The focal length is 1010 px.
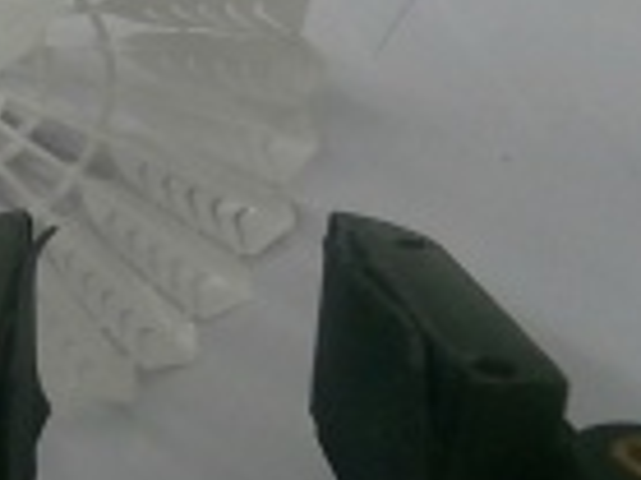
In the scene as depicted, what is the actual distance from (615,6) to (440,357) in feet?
0.357

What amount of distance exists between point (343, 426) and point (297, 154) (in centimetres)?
7.0

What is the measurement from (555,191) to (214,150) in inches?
2.00

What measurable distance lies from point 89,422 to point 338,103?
0.065 metres

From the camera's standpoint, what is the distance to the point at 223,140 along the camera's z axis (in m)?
0.152

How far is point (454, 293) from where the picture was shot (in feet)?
0.297

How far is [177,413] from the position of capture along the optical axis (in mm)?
147

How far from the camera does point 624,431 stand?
0.080 metres

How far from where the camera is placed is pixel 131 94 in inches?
5.72

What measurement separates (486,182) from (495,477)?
0.288 ft

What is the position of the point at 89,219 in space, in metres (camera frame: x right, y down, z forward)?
(-0.035, -0.003, 0.147)

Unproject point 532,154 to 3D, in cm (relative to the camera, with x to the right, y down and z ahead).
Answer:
(3.1, -1.3, 16.2)

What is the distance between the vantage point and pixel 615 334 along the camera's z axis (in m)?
0.151

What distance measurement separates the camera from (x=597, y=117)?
0.540 ft

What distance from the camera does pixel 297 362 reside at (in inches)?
5.89

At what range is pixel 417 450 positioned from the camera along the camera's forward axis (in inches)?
3.20

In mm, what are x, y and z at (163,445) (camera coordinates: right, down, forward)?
(-23, 30, 145)

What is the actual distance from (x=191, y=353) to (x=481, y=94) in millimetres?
61
